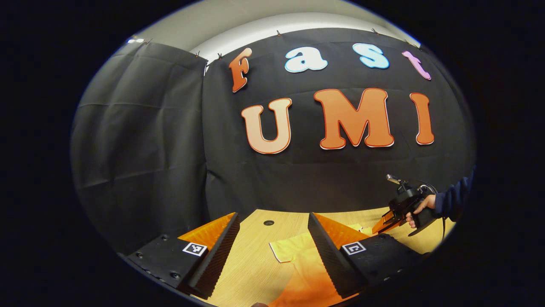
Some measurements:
Euclidean distance pixel (291,111) to pixel (268,253) (inches) = 28.9
Euclidean distance pixel (229,79) to pixel (269,154) (inches) = 27.6
Euclidean distance pixel (278,186) to pixel (307,209) (inches) = 9.3
pixel (269,154) camera distance (inches) = 29.9
camera range to pixel (268,253) (inches) = 15.4
